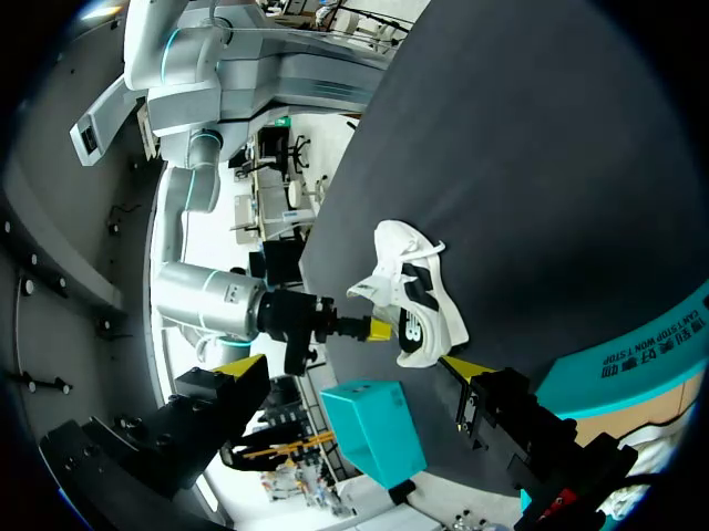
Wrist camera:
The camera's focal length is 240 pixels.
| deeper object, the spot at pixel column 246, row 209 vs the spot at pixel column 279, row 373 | the spot at pixel column 246, row 209 |
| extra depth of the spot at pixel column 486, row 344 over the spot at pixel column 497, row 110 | 0.1m |
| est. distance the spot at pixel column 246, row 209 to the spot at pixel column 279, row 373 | 2.7m |
